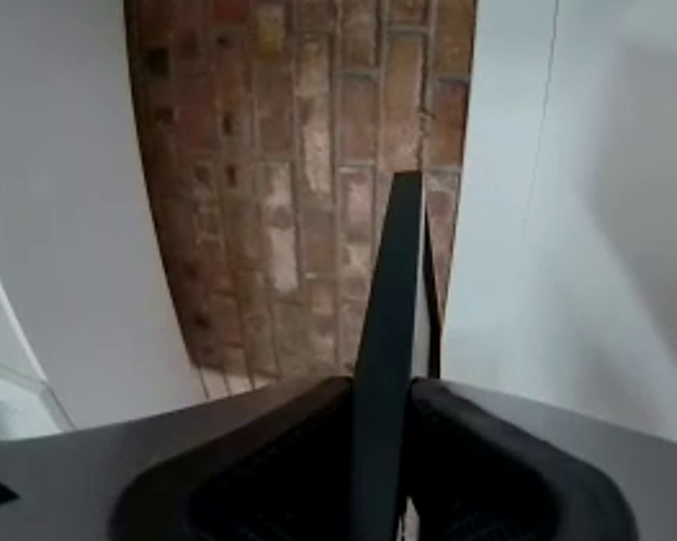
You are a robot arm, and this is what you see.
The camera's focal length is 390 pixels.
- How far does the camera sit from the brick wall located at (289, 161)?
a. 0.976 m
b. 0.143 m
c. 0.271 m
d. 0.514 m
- d
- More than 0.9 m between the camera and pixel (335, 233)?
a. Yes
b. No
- b
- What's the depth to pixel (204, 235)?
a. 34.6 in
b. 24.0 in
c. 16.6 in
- b
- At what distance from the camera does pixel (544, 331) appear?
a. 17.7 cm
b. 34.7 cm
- b
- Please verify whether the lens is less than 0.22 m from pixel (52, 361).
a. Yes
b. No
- b
